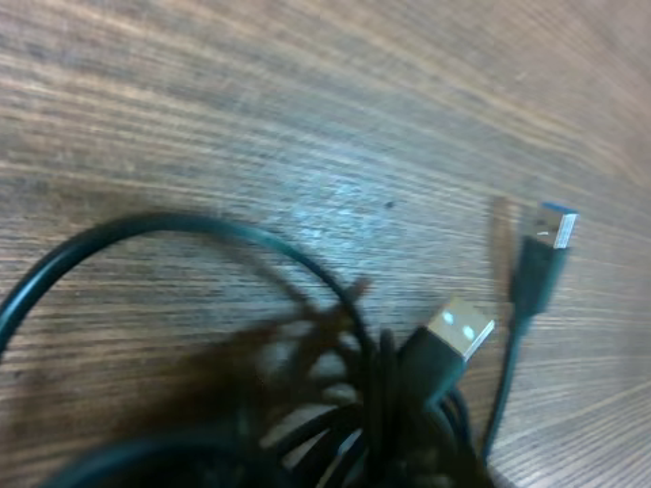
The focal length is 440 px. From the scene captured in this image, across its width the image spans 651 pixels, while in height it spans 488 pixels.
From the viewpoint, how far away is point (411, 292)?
0.430 ft

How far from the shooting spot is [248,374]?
3.95 inches

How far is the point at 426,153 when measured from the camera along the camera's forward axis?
0.127 meters

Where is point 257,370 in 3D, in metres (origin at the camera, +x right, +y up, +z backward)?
(-0.016, -0.029, -0.102)

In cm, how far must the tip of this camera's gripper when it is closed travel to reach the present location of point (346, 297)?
2.9

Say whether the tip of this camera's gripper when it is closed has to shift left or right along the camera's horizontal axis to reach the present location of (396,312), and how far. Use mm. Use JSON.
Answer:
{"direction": "right", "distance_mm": 23}

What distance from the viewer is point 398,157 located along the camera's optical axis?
12.0 cm

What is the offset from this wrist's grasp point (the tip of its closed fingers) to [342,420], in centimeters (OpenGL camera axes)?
(0.6, -1.3, -2.1)

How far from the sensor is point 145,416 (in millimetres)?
87

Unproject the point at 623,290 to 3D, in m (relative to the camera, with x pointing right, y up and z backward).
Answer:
(0.162, -0.025, -0.238)

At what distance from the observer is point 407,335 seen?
13.3 cm

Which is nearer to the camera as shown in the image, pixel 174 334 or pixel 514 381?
pixel 174 334

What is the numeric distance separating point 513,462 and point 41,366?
0.615 feet

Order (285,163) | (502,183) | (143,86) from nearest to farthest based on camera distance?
1. (143,86)
2. (285,163)
3. (502,183)

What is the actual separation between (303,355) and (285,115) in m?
0.058

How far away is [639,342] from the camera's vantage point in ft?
0.874

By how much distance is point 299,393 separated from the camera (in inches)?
4.34

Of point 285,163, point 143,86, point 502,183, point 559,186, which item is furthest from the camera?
point 559,186

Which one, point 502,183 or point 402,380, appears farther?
point 502,183

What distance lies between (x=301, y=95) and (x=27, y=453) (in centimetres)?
8.7

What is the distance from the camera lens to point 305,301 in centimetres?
10.8

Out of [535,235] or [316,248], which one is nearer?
[316,248]

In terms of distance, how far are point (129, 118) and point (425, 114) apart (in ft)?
0.260

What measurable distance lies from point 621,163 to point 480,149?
0.118 meters

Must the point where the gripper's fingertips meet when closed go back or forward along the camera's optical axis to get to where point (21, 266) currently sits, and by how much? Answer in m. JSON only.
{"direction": "back", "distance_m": 0.024}

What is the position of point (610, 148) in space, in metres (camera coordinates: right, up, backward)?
(0.132, 0.044, -0.203)
